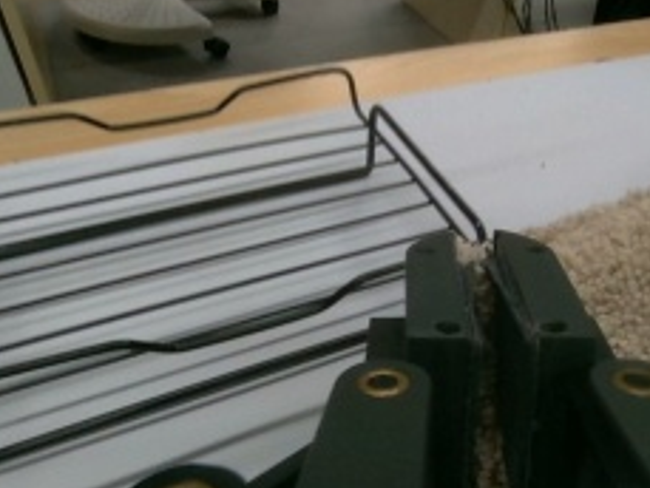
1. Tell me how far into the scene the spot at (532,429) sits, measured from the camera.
Depth: 7.3 cm.
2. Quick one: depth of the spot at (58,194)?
I'd say 33.0 cm.
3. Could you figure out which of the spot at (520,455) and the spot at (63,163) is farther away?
Probably the spot at (63,163).
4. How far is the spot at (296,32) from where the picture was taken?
187.8 cm, roughly.
